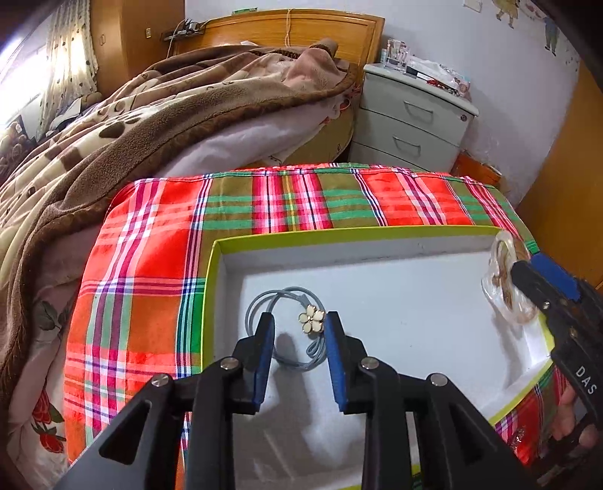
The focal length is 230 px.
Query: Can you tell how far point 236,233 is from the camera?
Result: 7.1 inches.
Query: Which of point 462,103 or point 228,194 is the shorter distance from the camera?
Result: Point 228,194.
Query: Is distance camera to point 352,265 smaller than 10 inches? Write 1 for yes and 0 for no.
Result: 1
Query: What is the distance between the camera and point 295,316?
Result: 5.7 inches.
